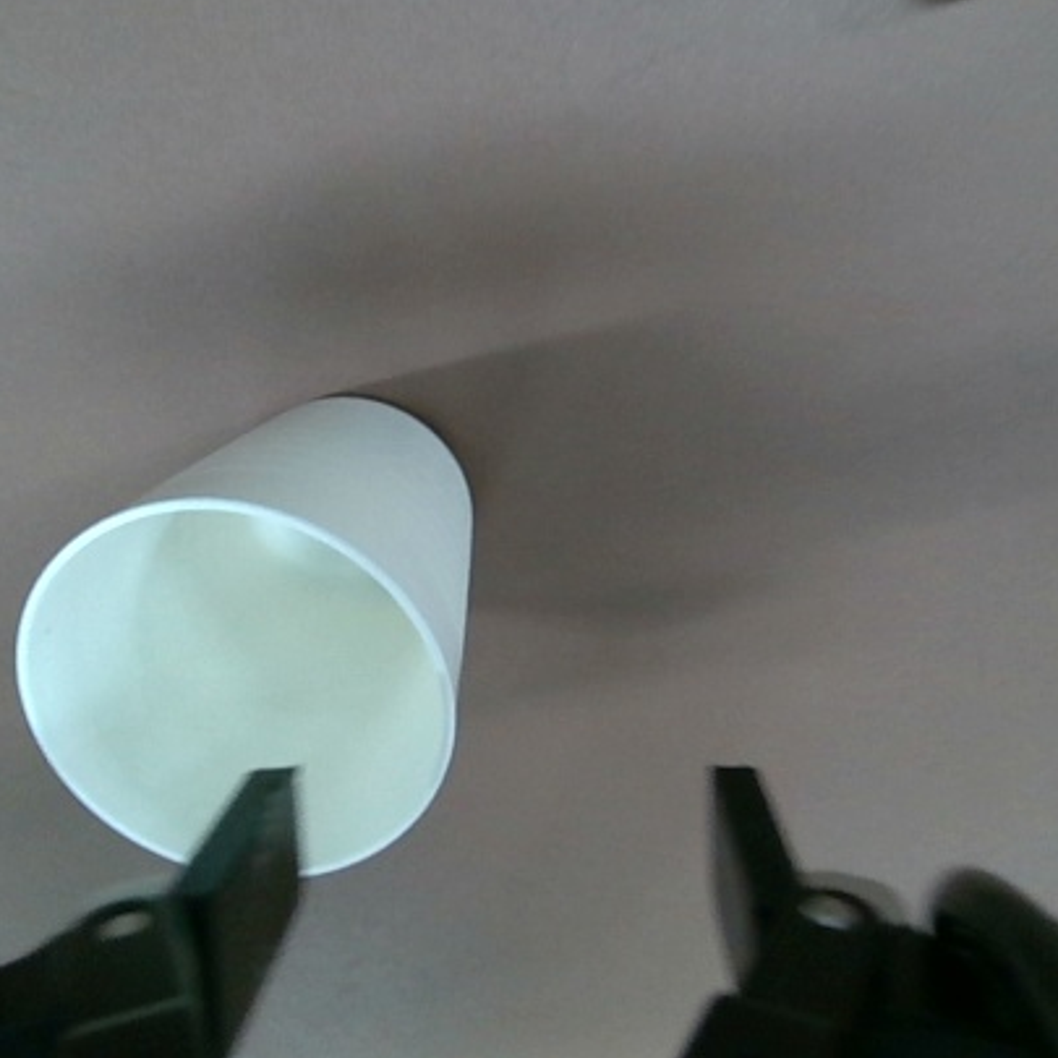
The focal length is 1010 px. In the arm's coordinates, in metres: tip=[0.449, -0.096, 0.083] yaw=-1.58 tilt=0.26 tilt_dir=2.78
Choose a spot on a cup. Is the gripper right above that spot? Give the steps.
Cup: pixel (259, 617)
Spot straight below the gripper: (553, 541)
Error right in the picture ≈ -0.067 m
Error up in the picture ≈ -0.009 m
Picture right, in the arm's axes = (cos(yaw), sin(yaw)) = (cos(-1.58), sin(-1.58)) = (-0.009, -1.000)
Picture up, in the arm's axes = (-sin(yaw), cos(yaw)) = (1.000, -0.009)
Move = error right × picture right + error up × picture up = -0.067 × (-0.009, -1.000) + (-0.009) × (1.000, -0.009) = (-0.008, 0.067) m
Target = tip + move = (0.449, -0.096) + (-0.008, 0.067) = (0.441, -0.029) m
Length of the move = √((-0.008)² + 0.067²) = 0.067 m
Lined up (within 0.02 m)? 0.067 ≥ 0.02, so no
